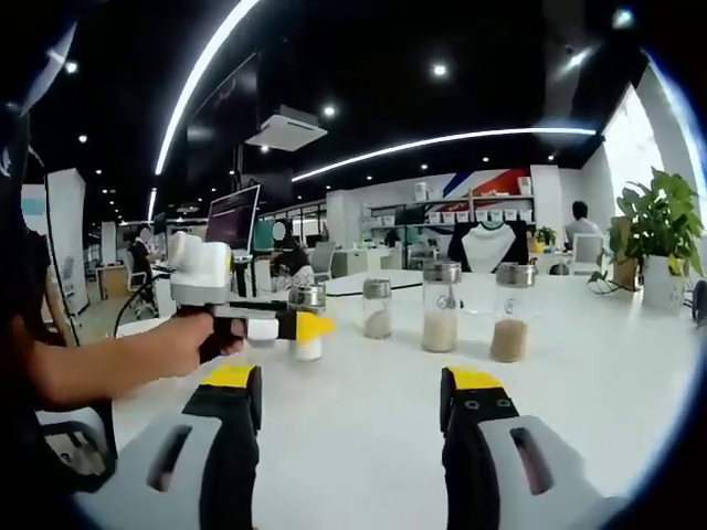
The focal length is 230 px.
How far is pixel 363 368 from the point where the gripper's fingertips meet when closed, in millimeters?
162

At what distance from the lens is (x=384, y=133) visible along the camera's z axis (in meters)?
3.741

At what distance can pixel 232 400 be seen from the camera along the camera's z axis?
0.073 meters

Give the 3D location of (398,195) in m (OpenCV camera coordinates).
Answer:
(1.177, -1.730, 5.592)

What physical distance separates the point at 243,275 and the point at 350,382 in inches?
30.29

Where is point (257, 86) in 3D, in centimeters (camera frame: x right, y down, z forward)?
(-29.0, -55.9, 53.2)

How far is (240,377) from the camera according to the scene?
9.2 centimetres

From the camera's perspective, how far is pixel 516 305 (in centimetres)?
22.6

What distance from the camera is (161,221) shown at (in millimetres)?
3175

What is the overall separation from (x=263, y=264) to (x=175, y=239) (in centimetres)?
213.1

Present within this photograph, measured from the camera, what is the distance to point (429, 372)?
24.6 cm

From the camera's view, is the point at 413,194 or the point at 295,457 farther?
the point at 413,194

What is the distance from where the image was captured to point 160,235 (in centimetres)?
333.3

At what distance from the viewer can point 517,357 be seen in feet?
0.750

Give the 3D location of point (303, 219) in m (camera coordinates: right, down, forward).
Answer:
(-1.226, -1.190, 5.879)

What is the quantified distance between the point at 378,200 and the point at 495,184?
293.4 centimetres

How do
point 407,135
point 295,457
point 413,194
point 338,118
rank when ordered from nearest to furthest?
point 295,457, point 338,118, point 407,135, point 413,194

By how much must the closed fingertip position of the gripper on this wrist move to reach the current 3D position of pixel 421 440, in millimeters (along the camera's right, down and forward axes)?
(45, 84, 15)

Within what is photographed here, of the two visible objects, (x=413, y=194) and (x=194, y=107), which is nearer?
(x=194, y=107)

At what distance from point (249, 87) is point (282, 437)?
85.8 centimetres

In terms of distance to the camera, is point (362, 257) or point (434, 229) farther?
point (434, 229)

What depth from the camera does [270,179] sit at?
75.97 inches

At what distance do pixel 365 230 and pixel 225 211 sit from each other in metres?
5.345

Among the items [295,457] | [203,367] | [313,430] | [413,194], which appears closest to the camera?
[295,457]

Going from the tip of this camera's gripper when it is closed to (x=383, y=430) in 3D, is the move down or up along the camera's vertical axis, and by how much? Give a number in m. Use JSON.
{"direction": "down", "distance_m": 0.083}

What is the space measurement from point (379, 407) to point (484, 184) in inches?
214.37

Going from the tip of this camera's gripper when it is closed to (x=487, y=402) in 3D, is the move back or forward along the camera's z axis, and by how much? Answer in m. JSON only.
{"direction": "back", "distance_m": 0.062}
